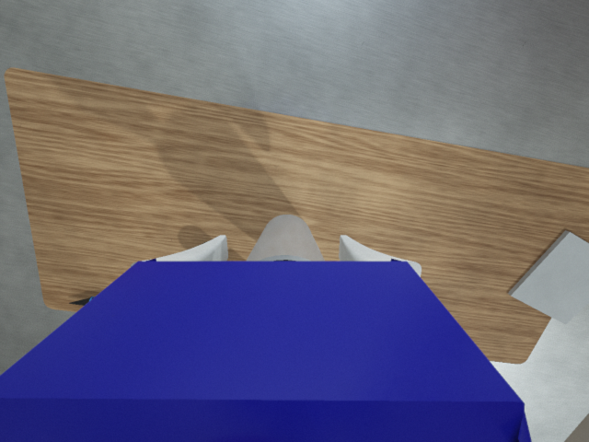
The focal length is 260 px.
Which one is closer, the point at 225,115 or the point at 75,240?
the point at 225,115

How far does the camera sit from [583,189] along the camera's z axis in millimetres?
251

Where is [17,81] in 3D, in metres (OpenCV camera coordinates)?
(-0.228, -0.114, 0.214)

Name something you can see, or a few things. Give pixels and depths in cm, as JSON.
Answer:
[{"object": "tile", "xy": [558, 279], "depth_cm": 27.8}]

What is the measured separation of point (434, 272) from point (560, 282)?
0.443ft

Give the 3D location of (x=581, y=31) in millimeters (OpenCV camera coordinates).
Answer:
(230, -152, 210)

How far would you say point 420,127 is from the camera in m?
0.232

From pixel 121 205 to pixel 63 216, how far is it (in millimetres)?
60

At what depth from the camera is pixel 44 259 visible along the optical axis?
26.7 cm

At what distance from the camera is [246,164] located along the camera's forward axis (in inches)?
9.40

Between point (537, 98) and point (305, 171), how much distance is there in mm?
209

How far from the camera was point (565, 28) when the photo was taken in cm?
20.9

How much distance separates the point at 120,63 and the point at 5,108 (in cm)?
10.8

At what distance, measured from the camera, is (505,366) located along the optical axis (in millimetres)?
324

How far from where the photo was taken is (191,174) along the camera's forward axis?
0.791 feet

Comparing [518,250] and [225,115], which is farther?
[518,250]

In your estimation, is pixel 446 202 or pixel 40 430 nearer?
pixel 40 430

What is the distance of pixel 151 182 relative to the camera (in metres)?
0.243
